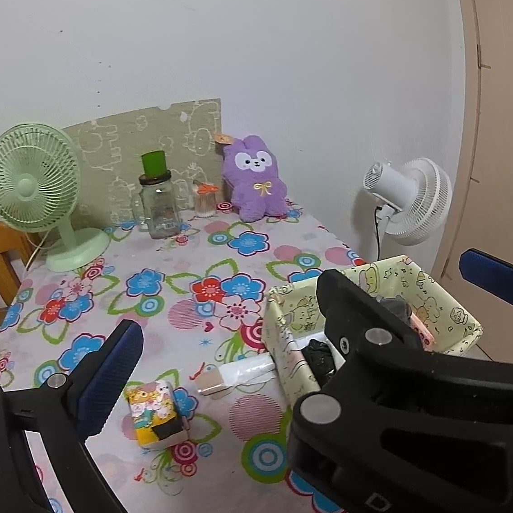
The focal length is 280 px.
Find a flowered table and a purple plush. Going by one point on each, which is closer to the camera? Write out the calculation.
Flowered table: pixel (160, 286), depth ≈ 45.8 cm
Purple plush: pixel (257, 182), depth ≈ 63.0 cm
Compare the depths: 45.8 < 63.0
Answer: flowered table
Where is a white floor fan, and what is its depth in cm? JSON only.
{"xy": [412, 200], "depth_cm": 72.9}
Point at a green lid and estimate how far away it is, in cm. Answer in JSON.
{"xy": [154, 164], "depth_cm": 53.2}
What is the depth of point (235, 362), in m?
0.303
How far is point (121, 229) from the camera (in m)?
0.654
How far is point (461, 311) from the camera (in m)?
0.231
